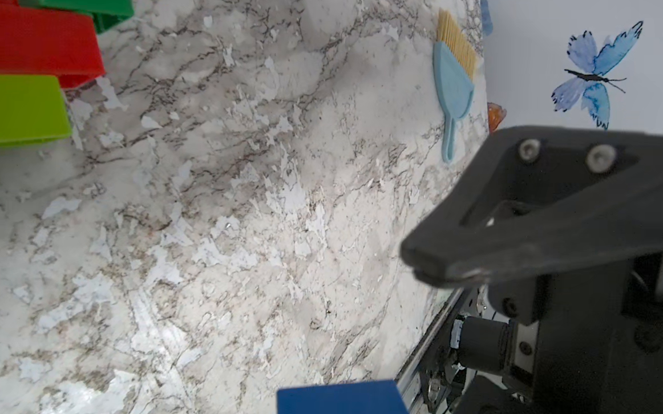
the depth at the spot at pixel (140, 205)? Its depth is about 7.3 inches.
depth of the spot at pixel (162, 287) Close to 7.7 inches.
What's the front-to-back distance from the spot at pixel (488, 271) to the spot at pixel (654, 101), relative to the camera? 19.0 inches, approximately.
Say the depth of the spot at pixel (613, 8). I'd say 21.9 inches.
Distance from camera to the spot at pixel (251, 45) minus distance to the spot at pixel (113, 143): what is it? 2.4 inches.
How much is the distance from the spot at pixel (488, 271) to the spot at pixel (251, 45)? Roughly 8.1 inches.
Q: distance between the spot at pixel (113, 143) and the spot at pixel (654, 101)? That's roughly 27.7 inches.
